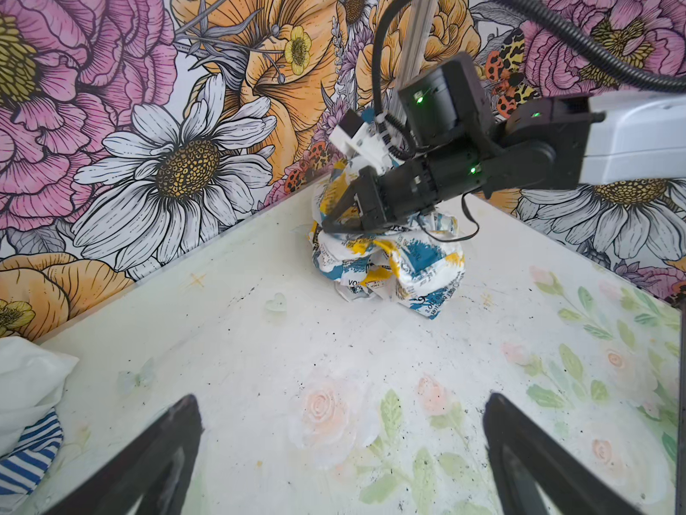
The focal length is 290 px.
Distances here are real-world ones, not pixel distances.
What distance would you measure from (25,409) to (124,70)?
362mm

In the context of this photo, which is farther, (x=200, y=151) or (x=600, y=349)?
(x=600, y=349)

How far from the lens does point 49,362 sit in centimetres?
34.0

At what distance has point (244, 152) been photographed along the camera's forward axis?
500mm

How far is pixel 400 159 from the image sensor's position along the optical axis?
0.338 metres

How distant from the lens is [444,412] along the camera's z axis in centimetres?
39.0

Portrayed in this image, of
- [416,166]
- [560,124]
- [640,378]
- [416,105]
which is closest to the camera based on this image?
[560,124]

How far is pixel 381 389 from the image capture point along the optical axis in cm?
40.0

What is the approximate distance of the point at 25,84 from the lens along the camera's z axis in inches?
10.80

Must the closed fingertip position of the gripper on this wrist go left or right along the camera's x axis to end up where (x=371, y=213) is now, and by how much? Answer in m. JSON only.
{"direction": "right", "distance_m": 0.031}

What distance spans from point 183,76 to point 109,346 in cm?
34.9

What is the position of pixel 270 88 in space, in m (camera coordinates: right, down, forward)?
(-0.120, -0.261, 0.470)

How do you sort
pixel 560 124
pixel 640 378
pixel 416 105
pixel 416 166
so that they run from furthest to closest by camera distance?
1. pixel 640 378
2. pixel 416 166
3. pixel 416 105
4. pixel 560 124

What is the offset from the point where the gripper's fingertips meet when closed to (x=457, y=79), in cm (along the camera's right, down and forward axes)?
(10.1, -19.4, 15.2)

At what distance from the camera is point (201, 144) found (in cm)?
43.6

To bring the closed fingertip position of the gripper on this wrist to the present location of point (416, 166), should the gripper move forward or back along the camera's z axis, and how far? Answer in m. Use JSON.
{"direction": "forward", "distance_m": 0.215}

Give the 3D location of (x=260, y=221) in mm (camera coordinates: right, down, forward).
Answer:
(-161, -67, 568)

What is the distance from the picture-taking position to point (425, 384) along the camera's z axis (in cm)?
40.9

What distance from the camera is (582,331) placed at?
492mm

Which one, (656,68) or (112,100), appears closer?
(112,100)

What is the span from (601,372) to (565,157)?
387 millimetres

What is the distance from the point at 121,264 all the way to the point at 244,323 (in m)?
0.208

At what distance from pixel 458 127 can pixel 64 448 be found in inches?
20.52

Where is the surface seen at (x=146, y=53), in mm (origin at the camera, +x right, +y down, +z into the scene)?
(-227, -220, 329)

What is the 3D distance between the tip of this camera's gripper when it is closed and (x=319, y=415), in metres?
0.311

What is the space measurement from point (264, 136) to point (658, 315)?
779 millimetres

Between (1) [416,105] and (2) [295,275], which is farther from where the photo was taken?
(2) [295,275]
